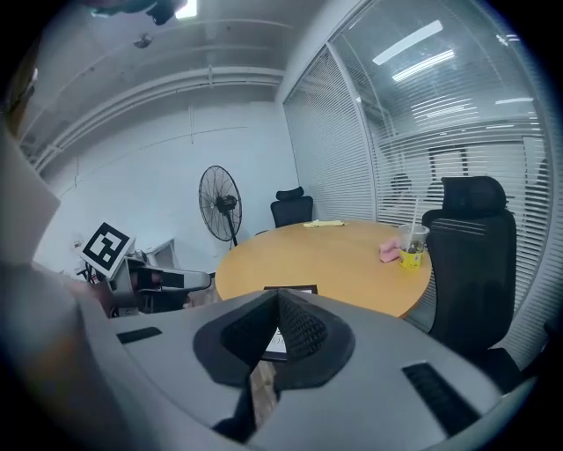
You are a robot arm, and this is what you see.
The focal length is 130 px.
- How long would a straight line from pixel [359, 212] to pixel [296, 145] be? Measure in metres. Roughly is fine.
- That's roughly 1.2 m.
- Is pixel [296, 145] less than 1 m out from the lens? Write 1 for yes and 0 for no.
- 0
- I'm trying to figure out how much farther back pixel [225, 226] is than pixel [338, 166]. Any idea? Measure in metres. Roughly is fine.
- Pixel [225, 226] sits 0.3 m further back.
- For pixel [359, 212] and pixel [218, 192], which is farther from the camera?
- Pixel [218, 192].
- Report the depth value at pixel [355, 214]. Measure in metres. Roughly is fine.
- Maybe 1.0 m.
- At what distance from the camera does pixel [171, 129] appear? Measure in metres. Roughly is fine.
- Around 1.4 m.
